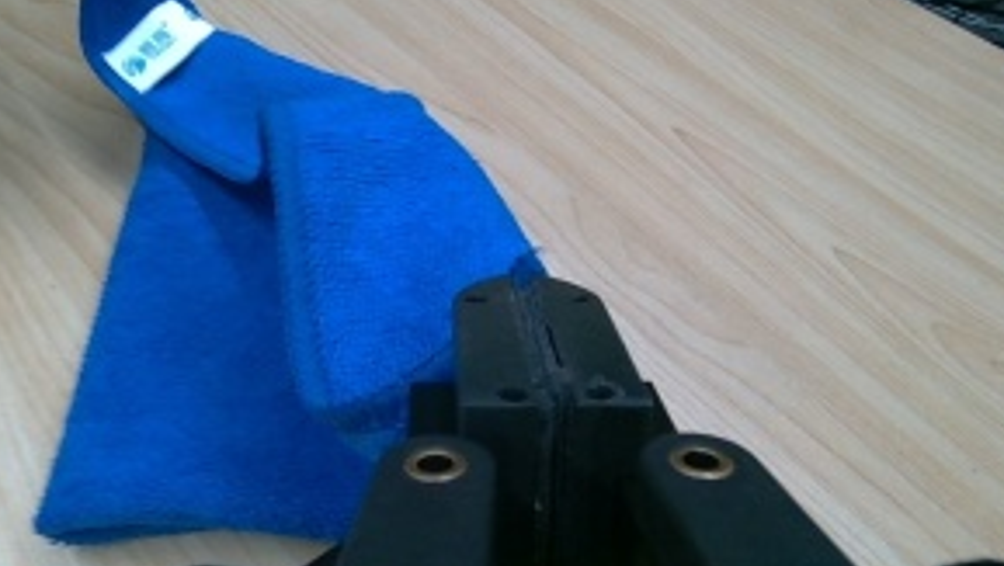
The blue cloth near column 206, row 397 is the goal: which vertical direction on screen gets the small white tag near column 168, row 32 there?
down
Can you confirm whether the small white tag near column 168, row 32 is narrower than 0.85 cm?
no
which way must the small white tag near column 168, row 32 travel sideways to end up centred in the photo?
right
